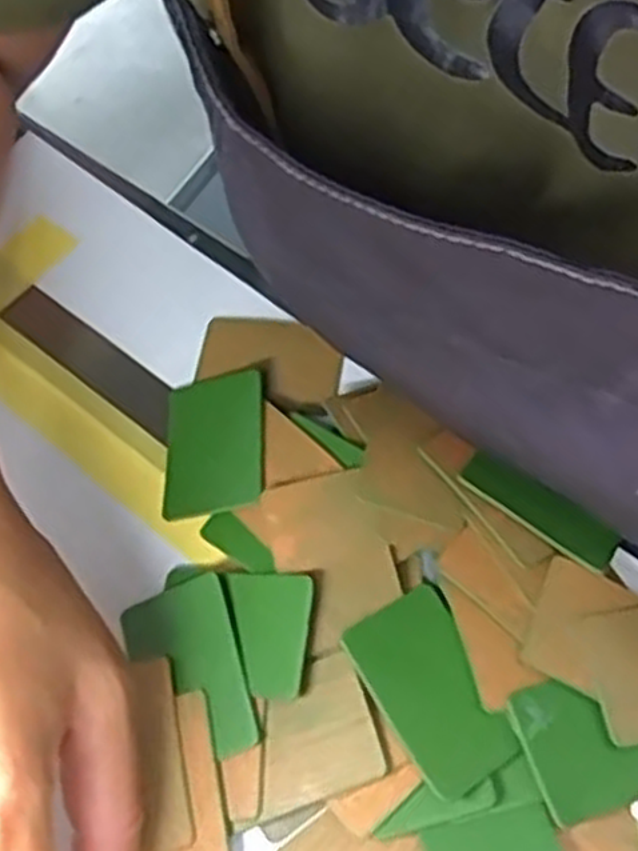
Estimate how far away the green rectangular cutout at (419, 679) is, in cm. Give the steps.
Edge pixels: (381, 608), (484, 780)
True span ≈ 5.7 cm
Span in the image = √((484 − 381)² + (780 − 608)²) = 200 px
Focal length ≈ 940 px
Distance from the camera = focal length × true span / span in the image = 940 × 5.7 / 200 = 26.8 cm
